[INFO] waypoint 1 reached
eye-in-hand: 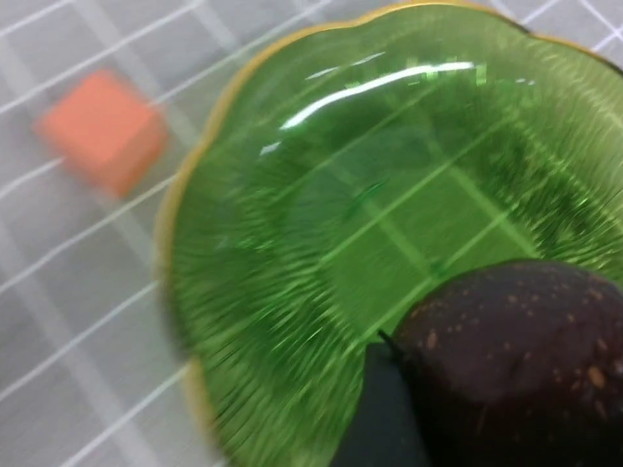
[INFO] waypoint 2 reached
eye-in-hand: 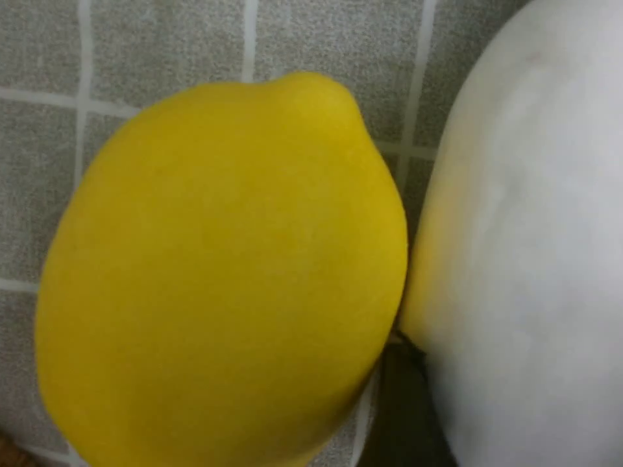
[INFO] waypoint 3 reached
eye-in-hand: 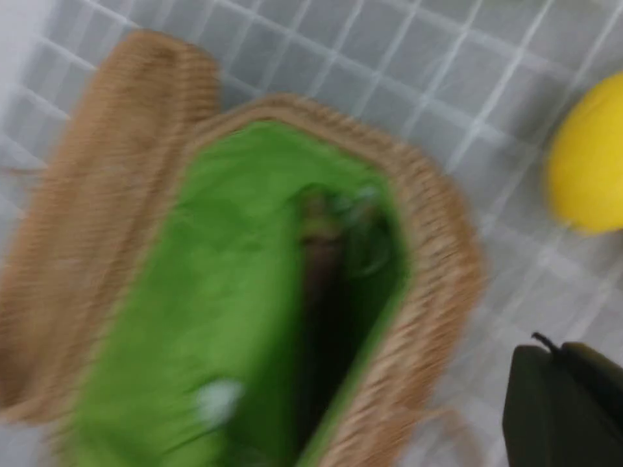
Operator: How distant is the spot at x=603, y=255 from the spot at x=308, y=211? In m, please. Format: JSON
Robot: {"answer_m": 0.179}
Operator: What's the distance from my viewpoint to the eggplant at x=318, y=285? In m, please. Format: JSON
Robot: {"answer_m": 0.382}
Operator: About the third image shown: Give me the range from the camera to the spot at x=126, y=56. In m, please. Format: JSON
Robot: {"answer_m": 0.426}
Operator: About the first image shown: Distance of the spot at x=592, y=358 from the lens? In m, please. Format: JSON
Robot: {"answer_m": 0.089}
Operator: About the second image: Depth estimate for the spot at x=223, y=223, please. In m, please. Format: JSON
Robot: {"answer_m": 0.094}
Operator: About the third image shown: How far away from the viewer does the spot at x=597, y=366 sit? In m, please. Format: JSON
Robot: {"answer_m": 0.102}
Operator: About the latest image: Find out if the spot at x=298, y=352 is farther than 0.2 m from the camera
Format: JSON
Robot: {"answer": true}
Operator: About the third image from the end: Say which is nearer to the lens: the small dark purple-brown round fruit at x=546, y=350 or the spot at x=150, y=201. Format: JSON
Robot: {"answer": "small dark purple-brown round fruit at x=546, y=350"}
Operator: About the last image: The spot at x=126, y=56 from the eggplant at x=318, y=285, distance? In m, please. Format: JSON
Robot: {"answer_m": 0.216}
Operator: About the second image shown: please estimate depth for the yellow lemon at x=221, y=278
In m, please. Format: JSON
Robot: {"answer_m": 0.095}
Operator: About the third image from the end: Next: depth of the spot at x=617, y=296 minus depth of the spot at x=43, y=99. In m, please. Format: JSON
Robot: {"answer_m": -0.184}
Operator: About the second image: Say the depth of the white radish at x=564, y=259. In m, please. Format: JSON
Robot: {"answer_m": 0.095}
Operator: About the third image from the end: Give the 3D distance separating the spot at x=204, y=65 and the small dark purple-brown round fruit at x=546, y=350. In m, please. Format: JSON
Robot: {"answer_m": 0.251}
